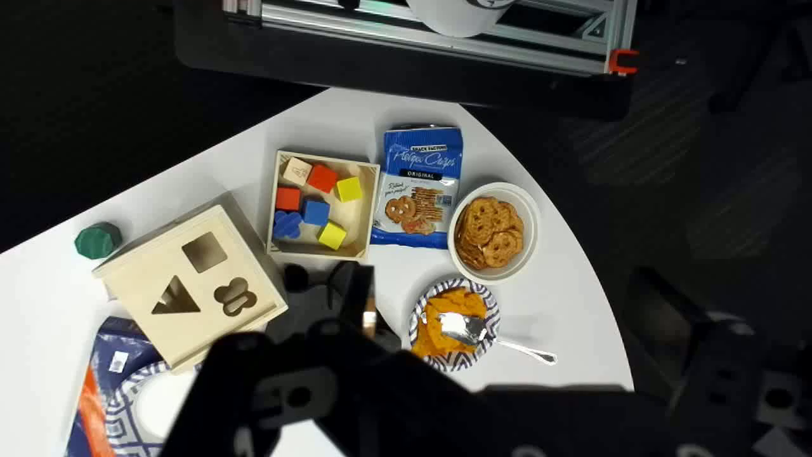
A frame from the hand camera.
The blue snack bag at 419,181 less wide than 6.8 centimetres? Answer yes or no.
no
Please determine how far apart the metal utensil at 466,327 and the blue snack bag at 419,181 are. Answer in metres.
0.249 metres
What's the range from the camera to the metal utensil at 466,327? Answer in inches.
29.2 inches
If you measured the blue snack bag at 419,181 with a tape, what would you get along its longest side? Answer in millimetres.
173 millimetres
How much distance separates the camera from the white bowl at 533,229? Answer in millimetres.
716 millimetres
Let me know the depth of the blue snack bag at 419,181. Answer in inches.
26.5 inches
